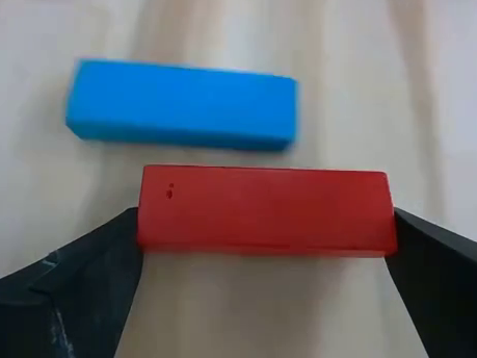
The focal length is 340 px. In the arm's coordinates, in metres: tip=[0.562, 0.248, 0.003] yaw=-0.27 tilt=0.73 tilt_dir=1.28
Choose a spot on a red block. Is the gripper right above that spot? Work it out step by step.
Red block: at (266, 209)
Where the gripper would land: (271, 225)
Gap right in the image ≈ -0.003 m
Gap up in the image ≈ 0.001 m
Image right, in the arm's axes = (cos(yaw), sin(yaw)) = (cos(-0.27), sin(-0.27)) = (0.964, -0.267)
Image up, in the arm's axes = (-sin(yaw), cos(yaw)) = (0.267, 0.964)
Move = gap right * image right + gap up * image up = -0.003 * (0.964, -0.267) + 0.001 * (0.267, 0.964) = (-0.003, 0.002) m
Goal = tip + move = (0.562, 0.248) + (-0.003, 0.002) = (0.559, 0.250) m
Length of the move = sqrt((-0.003)^2 + 0.002^2) = 0.004 m
Lined up (within 0.02 m)? 0.004 < 0.02, so yes
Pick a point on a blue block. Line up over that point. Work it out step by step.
Blue block: at (183, 104)
Where the gripper would land: (271, 225)
Gap right in the image ≈ -0.029 m
Gap up in the image ≈ 0.038 m
Image right, in the arm's axes = (cos(yaw), sin(yaw)) = (cos(-0.27), sin(-0.27)) = (0.964, -0.267)
Image up, in the arm's axes = (-sin(yaw), cos(yaw)) = (0.267, 0.964)
Move = gap right * image right + gap up * image up = -0.029 * (0.964, -0.267) + 0.038 * (0.267, 0.964) = (-0.018, 0.044) m
Goal = tip + move = (0.562, 0.248) + (-0.018, 0.044) = (0.544, 0.292) m
Length of the move = sqrt((-0.018)^2 + 0.044^2) = 0.048 m
Already lined up (within 0.02 m)? 0.048 >= 0.02, so no
